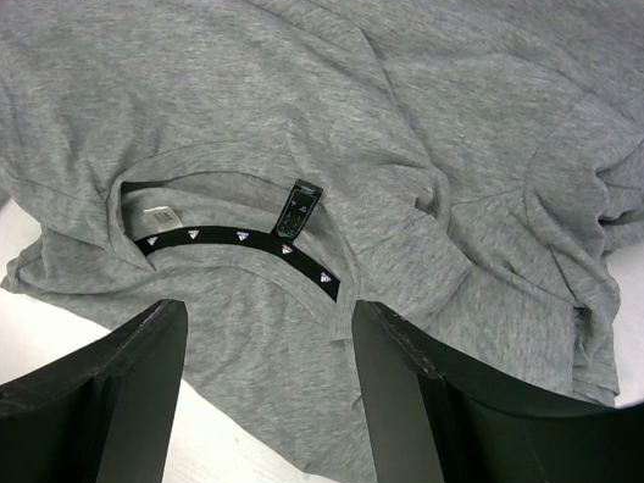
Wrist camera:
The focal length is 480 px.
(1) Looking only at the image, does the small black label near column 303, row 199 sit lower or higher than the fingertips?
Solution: higher
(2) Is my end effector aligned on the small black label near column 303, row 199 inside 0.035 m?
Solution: no
